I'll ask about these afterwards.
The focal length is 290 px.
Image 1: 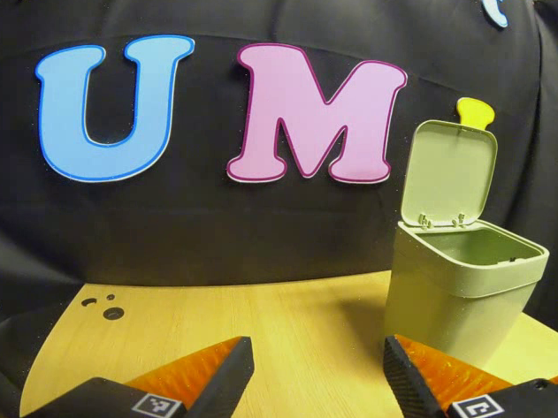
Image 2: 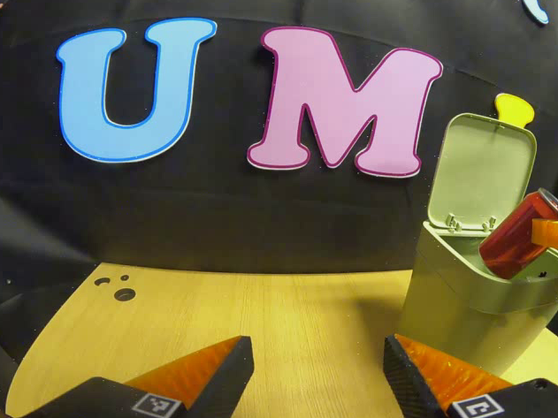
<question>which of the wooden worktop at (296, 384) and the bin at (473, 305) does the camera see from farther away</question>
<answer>The wooden worktop.</answer>
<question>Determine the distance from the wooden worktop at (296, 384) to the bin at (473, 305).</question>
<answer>30.0 centimetres.</answer>
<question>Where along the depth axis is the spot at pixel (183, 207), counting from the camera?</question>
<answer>54.6 centimetres.</answer>
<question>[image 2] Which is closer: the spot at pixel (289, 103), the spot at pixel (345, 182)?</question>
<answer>The spot at pixel (289, 103).</answer>
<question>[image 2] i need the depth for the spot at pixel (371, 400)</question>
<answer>32.3 centimetres.</answer>
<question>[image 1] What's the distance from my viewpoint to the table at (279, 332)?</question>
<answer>52.5 centimetres.</answer>
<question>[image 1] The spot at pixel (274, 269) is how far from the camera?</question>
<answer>65.1 centimetres.</answer>
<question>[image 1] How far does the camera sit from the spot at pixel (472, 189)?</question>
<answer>43.1 centimetres.</answer>
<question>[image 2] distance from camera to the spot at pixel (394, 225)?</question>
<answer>58.6 centimetres.</answer>
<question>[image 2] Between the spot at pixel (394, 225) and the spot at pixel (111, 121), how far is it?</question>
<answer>62.2 centimetres.</answer>
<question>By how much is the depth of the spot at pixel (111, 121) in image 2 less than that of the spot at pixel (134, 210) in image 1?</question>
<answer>9.7 centimetres.</answer>
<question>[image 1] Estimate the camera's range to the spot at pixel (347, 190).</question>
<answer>58.6 centimetres.</answer>
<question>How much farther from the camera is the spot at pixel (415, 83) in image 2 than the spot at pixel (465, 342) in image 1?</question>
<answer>12.8 centimetres.</answer>
